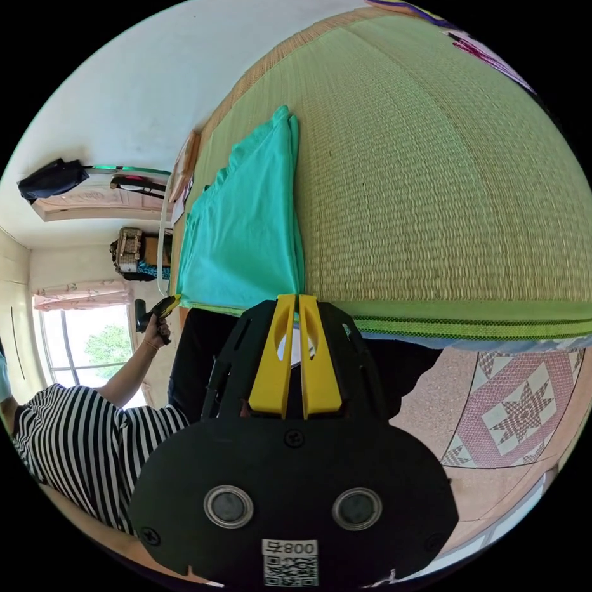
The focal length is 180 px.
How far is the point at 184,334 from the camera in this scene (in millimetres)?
641

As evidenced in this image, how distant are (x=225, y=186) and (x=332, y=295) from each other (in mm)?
472

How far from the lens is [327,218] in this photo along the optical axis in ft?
0.783

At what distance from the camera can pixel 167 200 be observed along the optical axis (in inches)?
42.89

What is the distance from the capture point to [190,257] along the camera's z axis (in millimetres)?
663

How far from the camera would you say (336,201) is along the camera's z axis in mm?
226

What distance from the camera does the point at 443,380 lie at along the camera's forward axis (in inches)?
26.64

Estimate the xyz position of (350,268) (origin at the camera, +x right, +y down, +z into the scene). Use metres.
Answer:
(0.069, -0.035, 0.218)

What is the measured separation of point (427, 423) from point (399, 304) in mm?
1093

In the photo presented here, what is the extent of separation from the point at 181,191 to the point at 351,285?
1327mm

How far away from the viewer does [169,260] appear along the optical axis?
248.9 cm

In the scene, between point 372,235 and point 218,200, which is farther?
point 218,200

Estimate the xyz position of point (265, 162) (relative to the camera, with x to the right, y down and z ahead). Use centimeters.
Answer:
(-6.3, -27.6, 30.9)

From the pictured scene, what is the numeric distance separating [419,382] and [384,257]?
0.967m

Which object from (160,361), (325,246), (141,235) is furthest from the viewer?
(160,361)

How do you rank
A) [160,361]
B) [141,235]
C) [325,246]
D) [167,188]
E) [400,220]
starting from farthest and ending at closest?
[160,361]
[141,235]
[167,188]
[325,246]
[400,220]

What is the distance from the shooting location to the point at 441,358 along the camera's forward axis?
703 mm

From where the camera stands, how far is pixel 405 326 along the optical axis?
6.84 inches

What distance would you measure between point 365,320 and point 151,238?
3.340 metres

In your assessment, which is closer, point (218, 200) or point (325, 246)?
point (325, 246)

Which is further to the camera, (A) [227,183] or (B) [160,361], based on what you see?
(B) [160,361]

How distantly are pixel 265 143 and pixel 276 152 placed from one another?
77 mm

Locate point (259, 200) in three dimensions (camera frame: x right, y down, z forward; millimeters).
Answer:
(-72, -187, 320)
